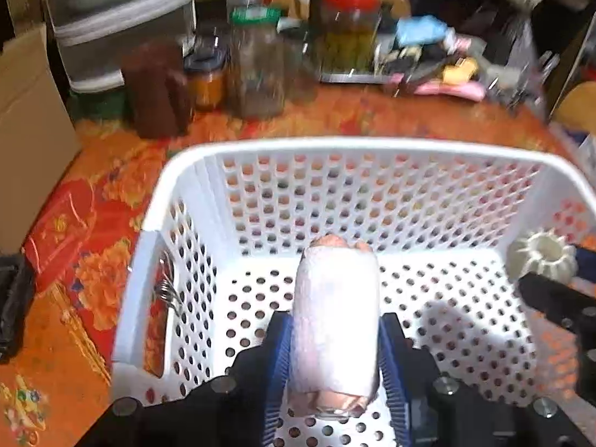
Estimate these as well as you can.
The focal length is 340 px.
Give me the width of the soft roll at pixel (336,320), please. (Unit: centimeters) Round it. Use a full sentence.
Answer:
The width of the soft roll at pixel (336,320) is 3 cm.
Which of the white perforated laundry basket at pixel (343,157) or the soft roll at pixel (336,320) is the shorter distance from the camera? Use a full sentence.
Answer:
Weighing the white perforated laundry basket at pixel (343,157) against the soft roll at pixel (336,320) for camera distance, the nearer is the soft roll.
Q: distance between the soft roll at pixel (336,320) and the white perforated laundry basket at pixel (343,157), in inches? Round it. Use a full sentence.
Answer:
Taking depth into account, the soft roll at pixel (336,320) and the white perforated laundry basket at pixel (343,157) are 5 in apart.
